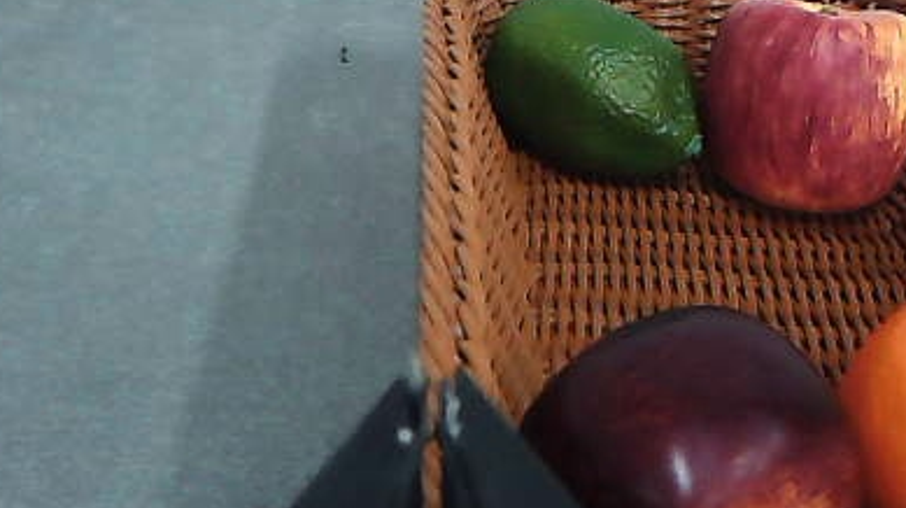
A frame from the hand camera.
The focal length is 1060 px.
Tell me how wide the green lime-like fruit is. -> About 8.1 centimeters
